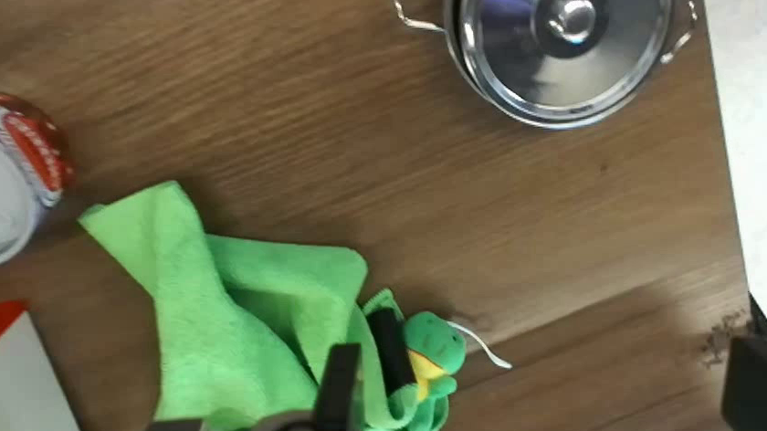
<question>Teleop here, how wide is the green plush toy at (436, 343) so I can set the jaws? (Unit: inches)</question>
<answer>Approximately 1.3 in.</answer>
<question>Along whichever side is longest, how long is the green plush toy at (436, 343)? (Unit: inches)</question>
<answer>I'd put the green plush toy at (436, 343) at 2.1 in.</answer>
